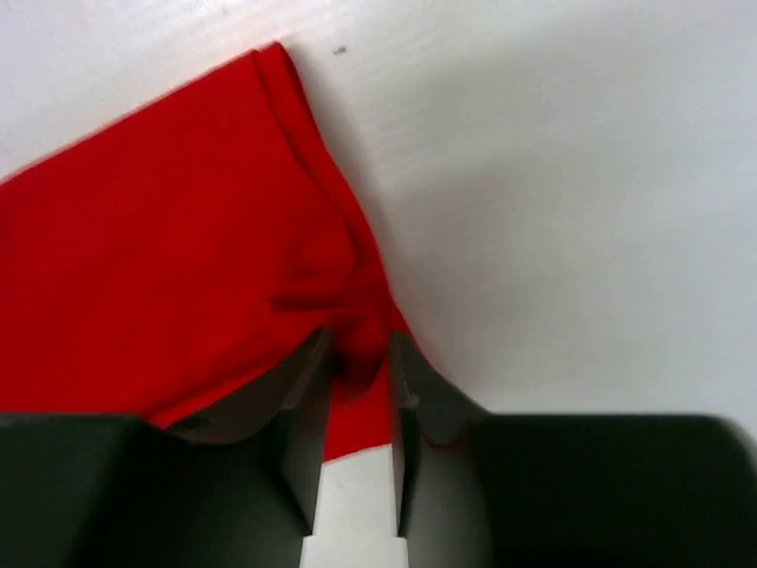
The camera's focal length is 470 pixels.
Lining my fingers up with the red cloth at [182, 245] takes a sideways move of 0.07 m to the left.
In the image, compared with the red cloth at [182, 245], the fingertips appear lower.
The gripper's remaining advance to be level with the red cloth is 0.04 m.
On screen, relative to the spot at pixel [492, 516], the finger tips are higher.
